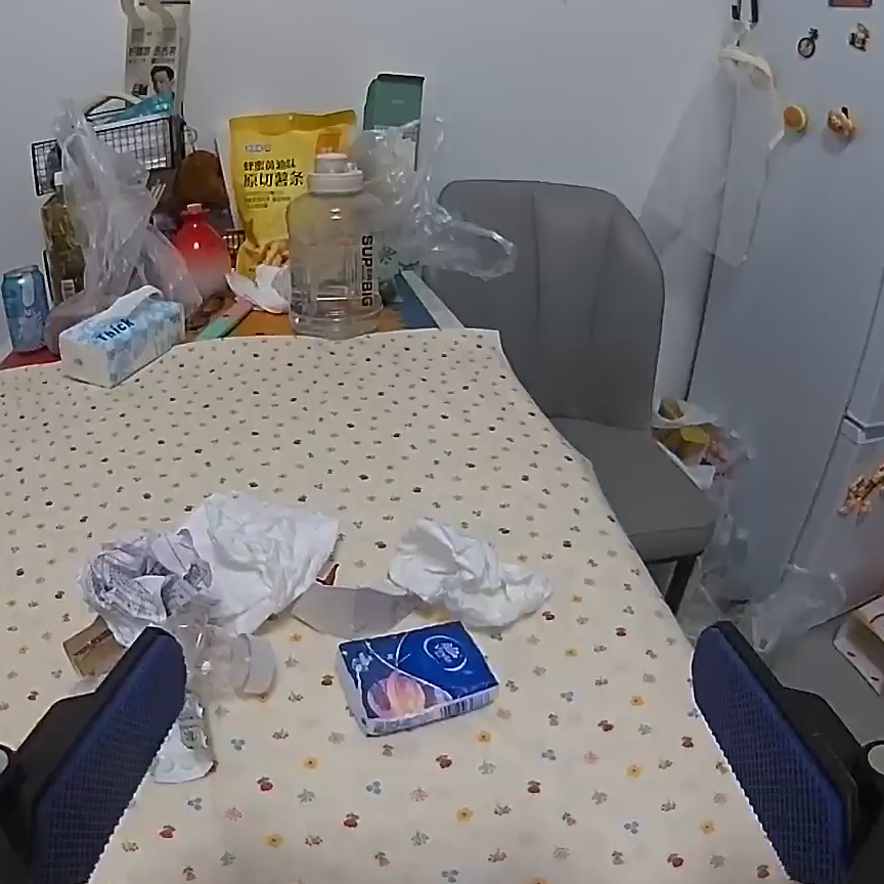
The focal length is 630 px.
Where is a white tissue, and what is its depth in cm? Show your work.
Location: (438, 563)
Edges: (398, 543), (531, 611)
Apparent span = √((531 − 398)² + (611 − 543)²) = 149 px
Real span ≈ 9.4 cm
Distance from the camera = focal length × real span / apparent span = 630 × 9.4 / 149 = 39.7 cm
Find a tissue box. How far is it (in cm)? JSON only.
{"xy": [427, 673], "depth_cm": 31.9}
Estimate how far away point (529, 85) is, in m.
1.084
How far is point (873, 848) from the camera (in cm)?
4.8
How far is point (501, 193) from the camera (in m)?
1.148
